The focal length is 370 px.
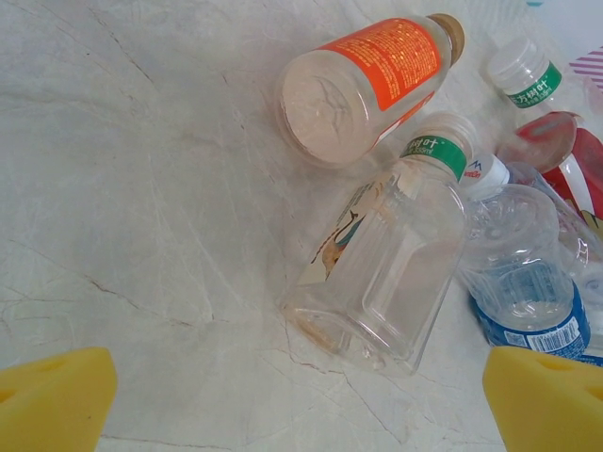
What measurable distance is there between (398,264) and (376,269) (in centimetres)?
1.3

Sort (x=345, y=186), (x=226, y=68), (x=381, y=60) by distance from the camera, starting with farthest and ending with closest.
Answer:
1. (x=345, y=186)
2. (x=226, y=68)
3. (x=381, y=60)

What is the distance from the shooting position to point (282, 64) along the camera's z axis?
22.3 centimetres

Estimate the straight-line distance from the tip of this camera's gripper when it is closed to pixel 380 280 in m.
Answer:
0.08

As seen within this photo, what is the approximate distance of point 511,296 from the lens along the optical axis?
0.22 meters

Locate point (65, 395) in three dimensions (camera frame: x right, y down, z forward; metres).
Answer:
(-0.047, 0.035, 0.075)

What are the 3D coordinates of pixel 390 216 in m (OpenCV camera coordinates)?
(0.045, -0.005, 0.177)

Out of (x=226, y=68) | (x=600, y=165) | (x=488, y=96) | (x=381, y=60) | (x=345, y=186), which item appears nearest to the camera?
(x=381, y=60)

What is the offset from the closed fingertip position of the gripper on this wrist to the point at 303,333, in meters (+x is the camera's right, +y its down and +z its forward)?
(0.003, 0.021, 0.103)

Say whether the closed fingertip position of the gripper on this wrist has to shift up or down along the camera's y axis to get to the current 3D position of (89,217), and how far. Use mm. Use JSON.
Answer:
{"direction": "up", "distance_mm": 39}

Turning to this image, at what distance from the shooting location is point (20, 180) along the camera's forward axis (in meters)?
0.14

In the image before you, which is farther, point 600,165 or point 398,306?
point 600,165

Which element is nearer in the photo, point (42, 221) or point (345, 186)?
point (42, 221)

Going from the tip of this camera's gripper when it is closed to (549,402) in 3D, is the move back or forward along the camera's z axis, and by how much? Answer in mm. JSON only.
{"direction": "back", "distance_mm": 22}

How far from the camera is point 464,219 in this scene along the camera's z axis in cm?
19.6

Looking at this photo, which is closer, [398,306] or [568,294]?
[398,306]

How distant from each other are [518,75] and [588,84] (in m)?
0.26

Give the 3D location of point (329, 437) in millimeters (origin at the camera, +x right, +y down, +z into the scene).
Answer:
(17, 111, 193)

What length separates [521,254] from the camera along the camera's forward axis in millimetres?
202

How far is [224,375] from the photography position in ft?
0.56

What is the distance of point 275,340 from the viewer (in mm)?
188

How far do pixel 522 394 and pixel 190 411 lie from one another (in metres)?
0.13

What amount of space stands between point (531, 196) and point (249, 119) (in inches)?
6.57

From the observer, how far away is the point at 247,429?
17.2 centimetres

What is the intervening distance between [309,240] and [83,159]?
118 mm

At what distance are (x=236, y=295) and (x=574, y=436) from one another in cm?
14.1

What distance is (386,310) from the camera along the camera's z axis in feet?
0.51
